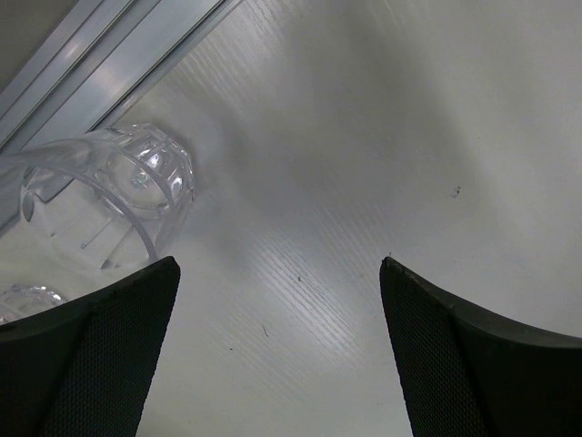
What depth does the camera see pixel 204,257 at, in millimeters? Roughly 247 millimeters
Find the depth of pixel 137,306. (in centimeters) Roughly 11 centimeters
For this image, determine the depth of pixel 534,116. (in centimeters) Roughly 19 centimeters
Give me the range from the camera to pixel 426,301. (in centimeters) Roughly 10 centimeters
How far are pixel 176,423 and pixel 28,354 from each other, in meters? Roughly 0.33 meters
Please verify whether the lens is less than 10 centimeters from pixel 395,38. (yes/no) No
